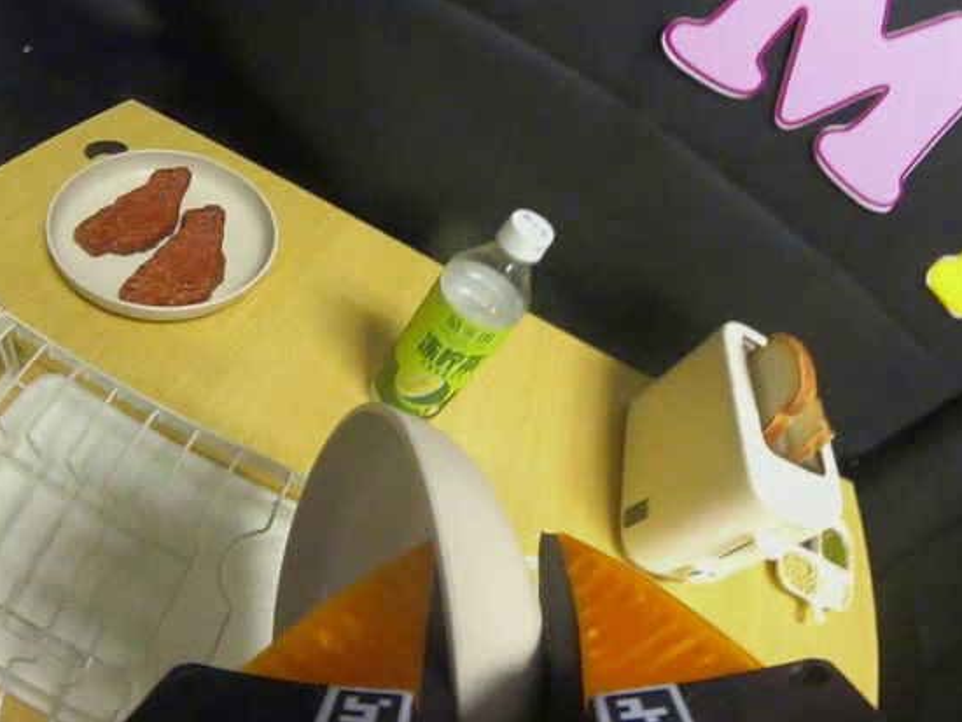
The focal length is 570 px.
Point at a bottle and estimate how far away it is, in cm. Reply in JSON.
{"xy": [464, 322], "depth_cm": 34.8}
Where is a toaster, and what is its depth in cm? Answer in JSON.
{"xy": [712, 469], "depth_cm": 38.8}
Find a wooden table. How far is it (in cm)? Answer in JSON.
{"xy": [285, 334], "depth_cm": 43.3}
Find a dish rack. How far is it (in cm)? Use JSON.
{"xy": [49, 535], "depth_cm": 22.7}
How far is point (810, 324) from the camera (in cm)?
70.3
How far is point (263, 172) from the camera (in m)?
0.549
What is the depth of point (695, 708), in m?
0.061
